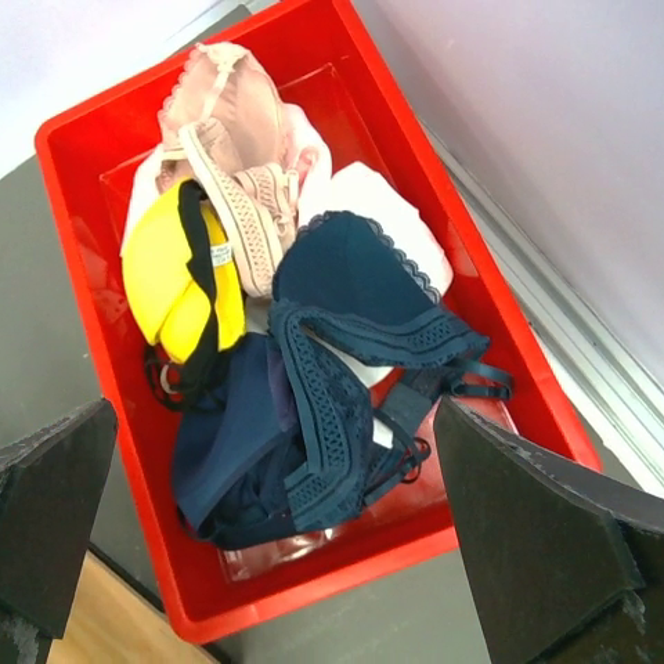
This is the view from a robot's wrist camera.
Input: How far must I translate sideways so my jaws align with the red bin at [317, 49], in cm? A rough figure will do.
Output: Right by 3 centimetres
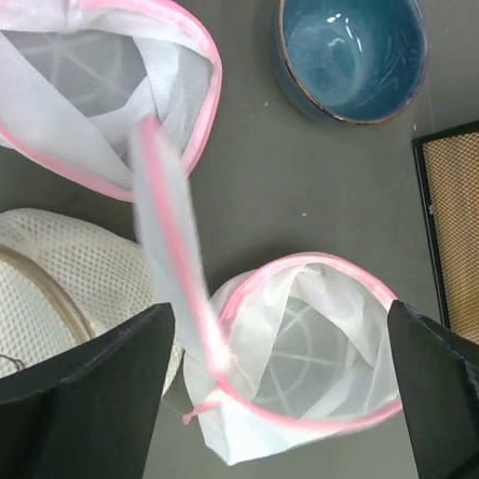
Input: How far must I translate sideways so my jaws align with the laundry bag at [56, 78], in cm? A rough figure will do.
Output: Left by 16 centimetres
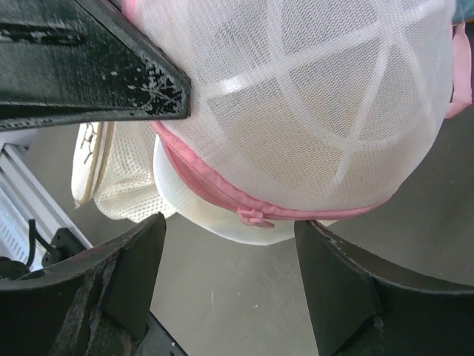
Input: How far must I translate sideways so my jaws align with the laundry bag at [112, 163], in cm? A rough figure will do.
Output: Left by 12 centimetres
